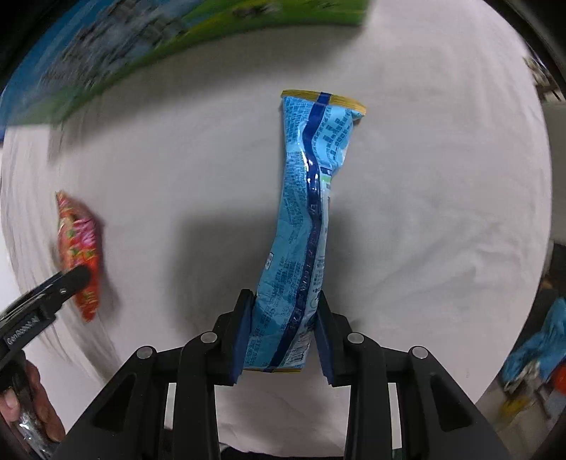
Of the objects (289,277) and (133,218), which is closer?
(289,277)

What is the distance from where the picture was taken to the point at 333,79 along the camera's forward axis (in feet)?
0.313

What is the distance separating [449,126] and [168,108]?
0.582 ft

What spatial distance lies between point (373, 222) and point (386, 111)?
63mm

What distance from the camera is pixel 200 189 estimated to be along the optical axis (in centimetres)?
11.6

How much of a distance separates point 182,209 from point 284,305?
8.0 cm

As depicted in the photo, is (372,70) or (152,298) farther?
(152,298)

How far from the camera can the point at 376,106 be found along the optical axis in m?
0.095

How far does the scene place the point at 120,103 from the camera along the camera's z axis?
0.114m

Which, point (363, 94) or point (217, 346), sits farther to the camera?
point (363, 94)

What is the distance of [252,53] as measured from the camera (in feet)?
0.323

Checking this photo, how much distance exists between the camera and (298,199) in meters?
0.095

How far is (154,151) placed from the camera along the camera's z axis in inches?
4.58

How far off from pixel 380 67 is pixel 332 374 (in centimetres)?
15.2

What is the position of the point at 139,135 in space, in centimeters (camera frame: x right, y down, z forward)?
(-10.0, -7.1, 11.7)

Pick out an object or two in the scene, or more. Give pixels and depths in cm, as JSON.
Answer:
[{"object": "long blue packet", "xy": [306, 219], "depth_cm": 9.5}, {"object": "white cloth", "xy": [442, 177], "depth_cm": 9.6}]

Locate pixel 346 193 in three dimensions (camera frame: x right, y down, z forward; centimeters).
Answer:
(3.2, -2.2, 10.5)

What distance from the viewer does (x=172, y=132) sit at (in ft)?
0.370
